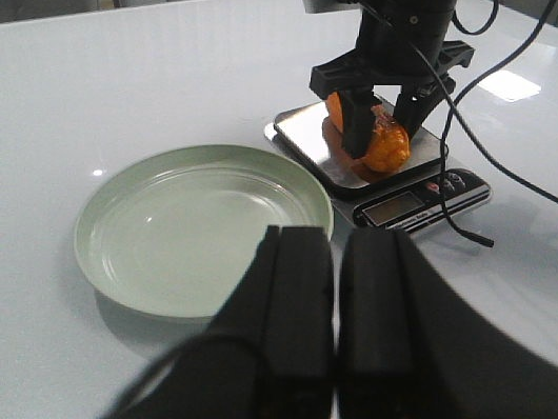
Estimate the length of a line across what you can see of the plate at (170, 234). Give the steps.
Real span ≈ 19.1 cm
Edge pixels: (98, 289), (290, 161)
Span in pixels = √((290 − 98)² + (289 − 161)²) = 231 px
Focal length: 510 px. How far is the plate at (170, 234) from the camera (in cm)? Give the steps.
Depth = focal length × real span ÷ span in pixels = 510 × 19.1 ÷ 231 = 42.2 cm
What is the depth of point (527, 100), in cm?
69.3
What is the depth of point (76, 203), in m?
0.457
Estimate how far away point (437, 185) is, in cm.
48.1
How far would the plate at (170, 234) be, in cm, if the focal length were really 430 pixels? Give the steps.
Depth = focal length × real span ÷ span in pixels = 430 × 19.1 ÷ 231 = 35.6 cm
